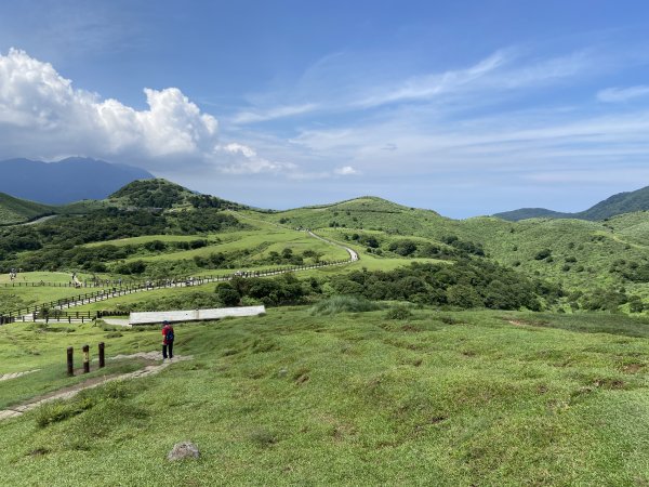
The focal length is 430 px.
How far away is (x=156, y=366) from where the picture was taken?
31.4 metres

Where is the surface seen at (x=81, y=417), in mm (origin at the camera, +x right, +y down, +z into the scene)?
(-10344, 7395, 18375)

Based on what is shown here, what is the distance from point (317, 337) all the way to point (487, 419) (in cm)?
1830

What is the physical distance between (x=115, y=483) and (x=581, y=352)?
1972cm

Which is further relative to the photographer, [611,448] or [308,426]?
[308,426]

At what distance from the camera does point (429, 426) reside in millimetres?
14719

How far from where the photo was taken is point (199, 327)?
53344 mm

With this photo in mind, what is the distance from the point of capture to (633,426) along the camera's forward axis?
11.6 metres

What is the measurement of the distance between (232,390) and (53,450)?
28.5 ft

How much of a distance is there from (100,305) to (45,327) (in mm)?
17079

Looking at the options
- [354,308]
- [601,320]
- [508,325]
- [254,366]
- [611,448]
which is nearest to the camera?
[611,448]

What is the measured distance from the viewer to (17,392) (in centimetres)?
2594

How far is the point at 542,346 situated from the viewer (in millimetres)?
22578

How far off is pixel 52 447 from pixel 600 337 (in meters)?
30.3

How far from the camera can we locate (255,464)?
1405 centimetres

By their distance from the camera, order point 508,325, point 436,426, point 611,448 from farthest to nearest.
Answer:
point 508,325 → point 436,426 → point 611,448

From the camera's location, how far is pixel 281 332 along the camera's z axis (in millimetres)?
37562

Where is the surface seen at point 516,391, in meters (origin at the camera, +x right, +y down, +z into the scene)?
(6.74, 5.18, 15.15)

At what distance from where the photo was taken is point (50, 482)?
43.5ft

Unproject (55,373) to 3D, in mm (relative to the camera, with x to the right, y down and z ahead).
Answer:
(-19092, 9258, 30641)

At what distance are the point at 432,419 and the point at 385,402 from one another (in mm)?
2404

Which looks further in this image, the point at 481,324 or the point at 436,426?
the point at 481,324
